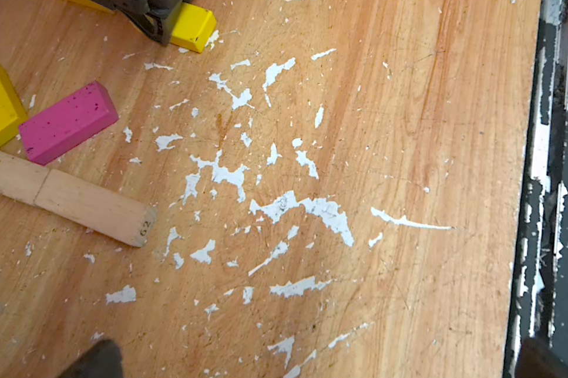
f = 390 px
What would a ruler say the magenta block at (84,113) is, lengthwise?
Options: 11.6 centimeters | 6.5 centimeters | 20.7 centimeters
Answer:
6.5 centimeters
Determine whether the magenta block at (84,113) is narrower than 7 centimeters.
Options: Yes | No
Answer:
Yes
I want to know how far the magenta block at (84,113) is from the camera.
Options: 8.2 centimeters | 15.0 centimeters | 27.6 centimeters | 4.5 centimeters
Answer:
27.6 centimeters
